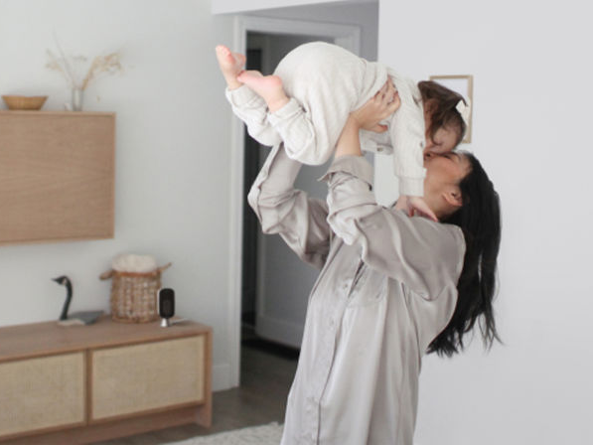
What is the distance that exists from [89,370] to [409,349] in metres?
2.61

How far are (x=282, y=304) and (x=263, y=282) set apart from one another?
10.7 inches

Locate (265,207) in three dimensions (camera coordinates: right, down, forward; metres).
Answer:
(-0.07, -0.04, 2.11)

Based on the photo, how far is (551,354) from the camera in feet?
11.6

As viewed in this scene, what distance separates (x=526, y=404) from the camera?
3661 mm

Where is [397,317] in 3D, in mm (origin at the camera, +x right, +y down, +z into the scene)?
(228, 214, 1990)

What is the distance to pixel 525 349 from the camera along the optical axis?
12.0 ft

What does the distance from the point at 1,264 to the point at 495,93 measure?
102 inches

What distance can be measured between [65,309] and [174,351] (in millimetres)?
622

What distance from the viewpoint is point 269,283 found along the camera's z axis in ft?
22.2

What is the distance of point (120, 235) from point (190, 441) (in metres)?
1.21

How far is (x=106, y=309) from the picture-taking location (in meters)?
4.88

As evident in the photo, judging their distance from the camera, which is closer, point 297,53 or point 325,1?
point 297,53

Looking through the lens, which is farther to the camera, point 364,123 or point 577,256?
point 577,256

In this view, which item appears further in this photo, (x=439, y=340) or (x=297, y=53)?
(x=439, y=340)

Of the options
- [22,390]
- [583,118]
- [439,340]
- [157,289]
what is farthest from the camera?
[157,289]

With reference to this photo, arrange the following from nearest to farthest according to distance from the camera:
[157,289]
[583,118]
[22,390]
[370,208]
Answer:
[370,208]
[583,118]
[22,390]
[157,289]

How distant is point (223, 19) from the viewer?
5.17 metres

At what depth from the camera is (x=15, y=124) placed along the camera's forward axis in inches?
166

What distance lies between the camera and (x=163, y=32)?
4946mm

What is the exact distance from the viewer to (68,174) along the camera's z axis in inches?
174

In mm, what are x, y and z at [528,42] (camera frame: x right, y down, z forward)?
(929, -721, 3542)

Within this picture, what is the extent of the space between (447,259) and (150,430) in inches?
125
